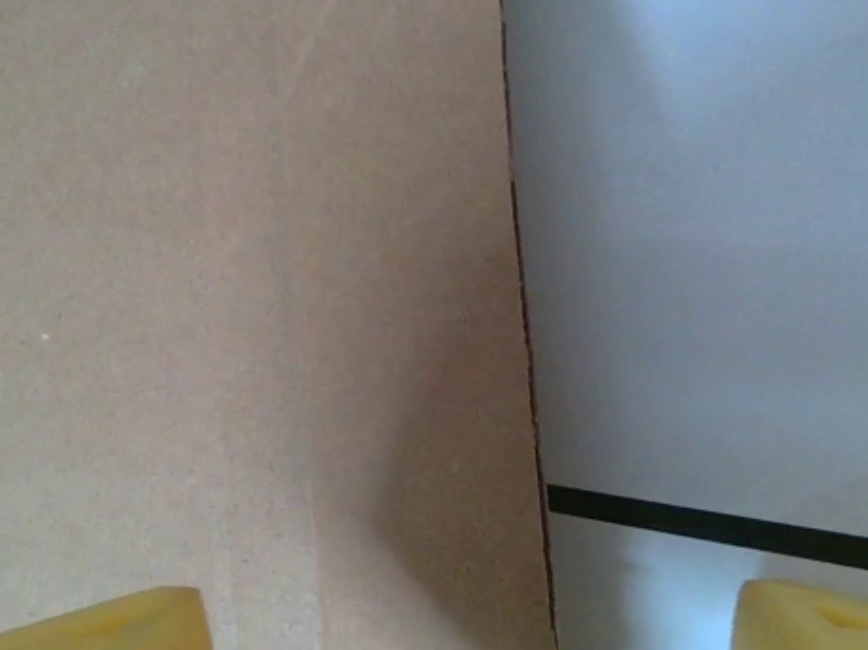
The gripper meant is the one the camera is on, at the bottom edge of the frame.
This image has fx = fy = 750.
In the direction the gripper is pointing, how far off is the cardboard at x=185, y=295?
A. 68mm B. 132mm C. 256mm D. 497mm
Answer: A
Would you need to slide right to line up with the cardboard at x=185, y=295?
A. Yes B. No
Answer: B
